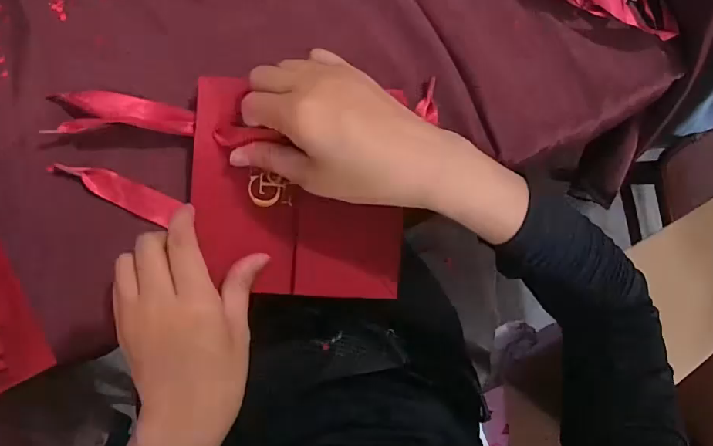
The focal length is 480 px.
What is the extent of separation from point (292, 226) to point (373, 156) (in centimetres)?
8.6

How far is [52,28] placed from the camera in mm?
274

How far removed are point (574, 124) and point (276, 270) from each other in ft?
0.860

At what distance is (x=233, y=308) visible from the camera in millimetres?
274

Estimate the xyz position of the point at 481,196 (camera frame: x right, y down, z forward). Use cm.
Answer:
(7.2, -1.4, 26.4)

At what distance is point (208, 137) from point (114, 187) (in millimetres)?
72

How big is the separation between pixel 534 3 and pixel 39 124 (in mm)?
395

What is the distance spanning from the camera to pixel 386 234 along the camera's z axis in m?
0.317

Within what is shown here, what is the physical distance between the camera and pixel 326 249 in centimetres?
30.9

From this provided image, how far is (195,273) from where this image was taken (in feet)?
0.796

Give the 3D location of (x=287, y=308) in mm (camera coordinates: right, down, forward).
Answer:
(-57, 72, 391)

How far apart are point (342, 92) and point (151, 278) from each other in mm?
147

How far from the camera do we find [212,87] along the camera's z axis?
0.282m

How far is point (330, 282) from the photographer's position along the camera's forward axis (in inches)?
12.13

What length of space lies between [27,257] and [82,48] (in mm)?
155

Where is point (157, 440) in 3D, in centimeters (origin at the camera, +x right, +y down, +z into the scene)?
(-11.2, 13.0, 24.0)

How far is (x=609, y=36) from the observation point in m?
0.356

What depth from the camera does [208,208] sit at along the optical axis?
288 mm
